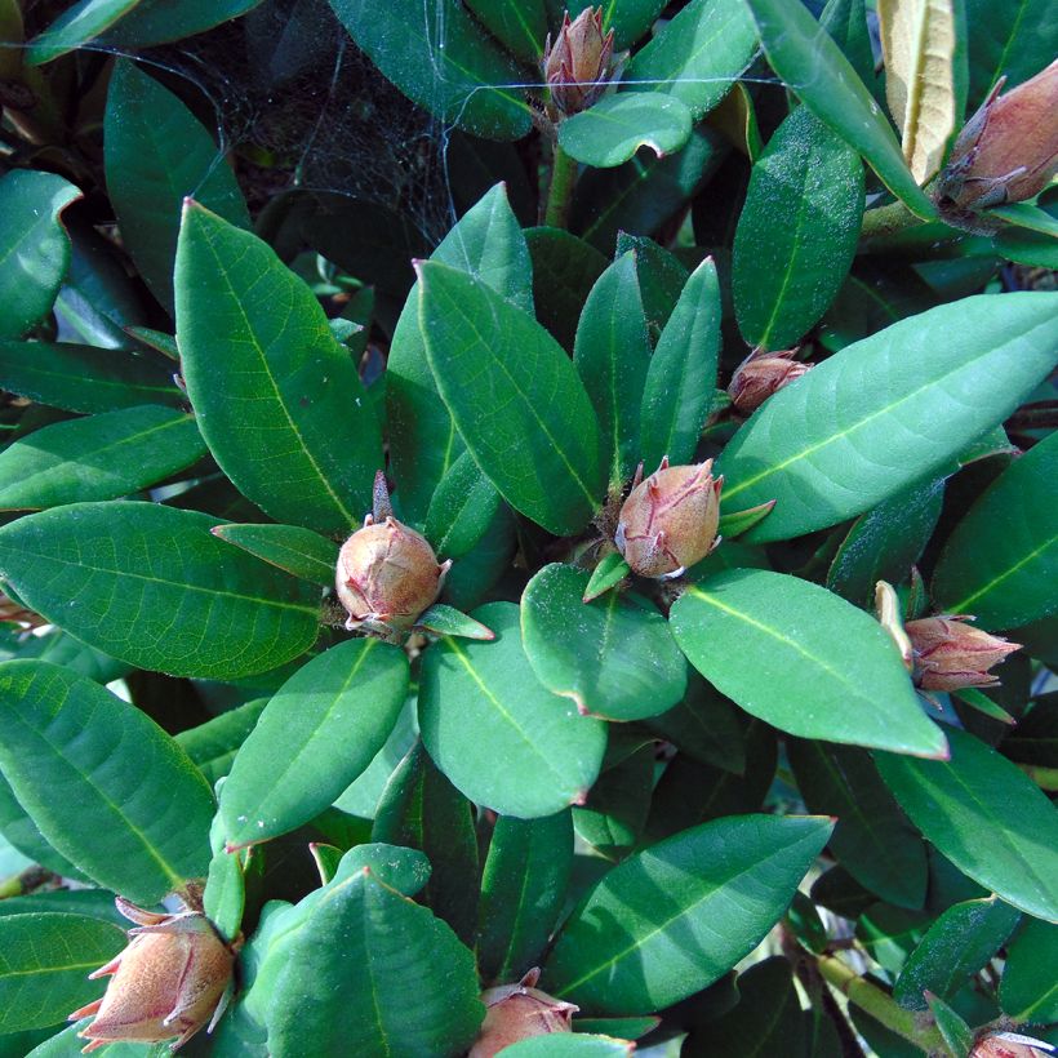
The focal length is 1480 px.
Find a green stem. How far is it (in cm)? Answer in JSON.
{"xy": [560, 189], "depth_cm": 39.6}
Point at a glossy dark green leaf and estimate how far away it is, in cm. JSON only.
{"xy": [409, 363], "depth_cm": 33.5}
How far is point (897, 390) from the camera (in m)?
0.293
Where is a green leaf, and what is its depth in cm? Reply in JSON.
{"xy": [271, 379], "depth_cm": 31.1}
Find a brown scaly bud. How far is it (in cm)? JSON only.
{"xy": [954, 653], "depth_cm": 32.6}
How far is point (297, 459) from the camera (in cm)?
32.1
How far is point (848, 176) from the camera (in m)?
0.348
